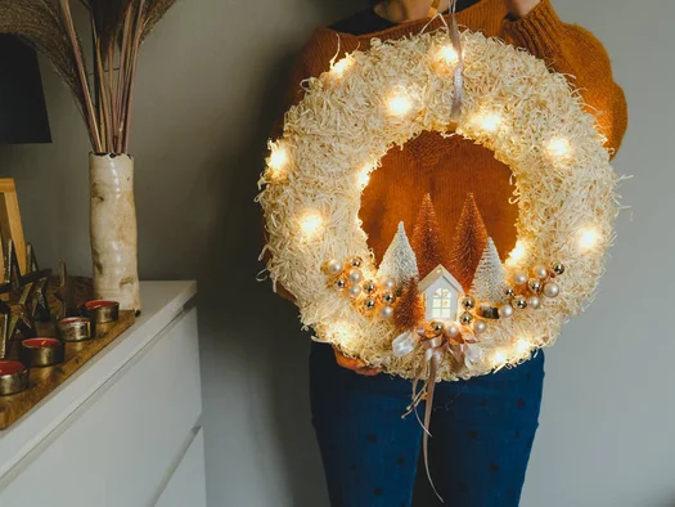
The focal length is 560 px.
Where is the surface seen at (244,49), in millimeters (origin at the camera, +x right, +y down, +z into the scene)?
(-209, -460, 1255)

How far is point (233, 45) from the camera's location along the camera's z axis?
4.11ft

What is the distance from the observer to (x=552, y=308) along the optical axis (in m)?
0.93

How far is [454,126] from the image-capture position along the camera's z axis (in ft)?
2.99

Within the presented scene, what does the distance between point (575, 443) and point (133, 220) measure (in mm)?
1184

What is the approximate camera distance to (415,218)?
1.04 m

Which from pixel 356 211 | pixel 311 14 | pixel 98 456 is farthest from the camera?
pixel 311 14

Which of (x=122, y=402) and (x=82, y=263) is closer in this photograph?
(x=122, y=402)

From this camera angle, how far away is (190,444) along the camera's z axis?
1249 mm

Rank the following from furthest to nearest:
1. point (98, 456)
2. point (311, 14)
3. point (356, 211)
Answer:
point (311, 14), point (356, 211), point (98, 456)

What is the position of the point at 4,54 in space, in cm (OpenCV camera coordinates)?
(-60, -36, 100)

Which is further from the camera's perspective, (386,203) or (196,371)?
(196,371)

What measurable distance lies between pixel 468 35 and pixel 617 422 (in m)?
1.05

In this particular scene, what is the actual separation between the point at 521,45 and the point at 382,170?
33 centimetres

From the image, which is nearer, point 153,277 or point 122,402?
point 122,402

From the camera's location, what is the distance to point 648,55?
1.22 meters

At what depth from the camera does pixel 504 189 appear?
1.05m

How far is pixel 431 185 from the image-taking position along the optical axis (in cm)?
106

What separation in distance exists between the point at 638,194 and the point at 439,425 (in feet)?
2.32

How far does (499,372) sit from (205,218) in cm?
75

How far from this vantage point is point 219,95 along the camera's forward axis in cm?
127

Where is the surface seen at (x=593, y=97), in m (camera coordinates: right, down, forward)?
(0.45, -0.28, 0.99)

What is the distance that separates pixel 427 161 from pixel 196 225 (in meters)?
0.59
